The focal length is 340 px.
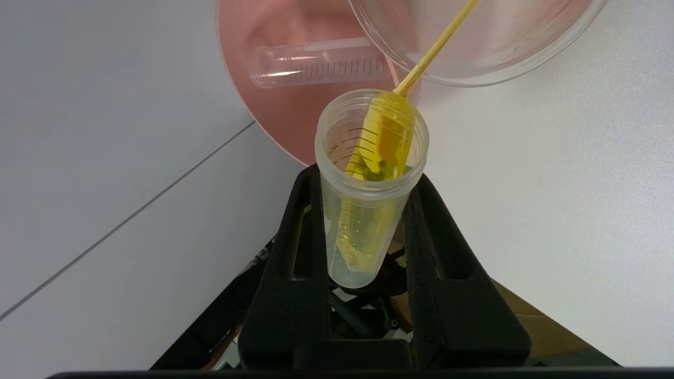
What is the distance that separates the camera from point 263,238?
0.723 metres

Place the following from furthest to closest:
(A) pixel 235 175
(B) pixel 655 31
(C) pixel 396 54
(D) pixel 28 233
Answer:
(A) pixel 235 175 → (D) pixel 28 233 → (B) pixel 655 31 → (C) pixel 396 54

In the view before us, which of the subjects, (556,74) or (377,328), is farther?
(377,328)

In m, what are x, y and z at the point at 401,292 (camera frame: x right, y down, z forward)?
(0.231, 0.360, 1.153)

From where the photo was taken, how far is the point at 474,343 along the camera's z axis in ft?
0.214

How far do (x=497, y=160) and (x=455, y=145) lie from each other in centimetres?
3.3

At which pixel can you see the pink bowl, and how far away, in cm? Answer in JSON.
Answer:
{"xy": [295, 121], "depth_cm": 28.7}

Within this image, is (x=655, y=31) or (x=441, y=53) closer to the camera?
(x=655, y=31)

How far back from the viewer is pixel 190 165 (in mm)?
391

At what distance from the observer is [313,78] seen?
0.252m

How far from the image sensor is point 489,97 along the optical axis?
0.752 feet

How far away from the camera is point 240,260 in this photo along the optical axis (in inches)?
26.91

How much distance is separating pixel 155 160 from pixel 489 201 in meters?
0.320

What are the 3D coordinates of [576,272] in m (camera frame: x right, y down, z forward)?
(0.204, 0.072, 0.282)

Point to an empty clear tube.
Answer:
[315,64]

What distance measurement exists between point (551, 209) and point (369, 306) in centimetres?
88.7

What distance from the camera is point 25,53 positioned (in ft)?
0.671

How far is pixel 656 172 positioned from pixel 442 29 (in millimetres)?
153

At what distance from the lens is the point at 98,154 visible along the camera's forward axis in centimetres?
28.4
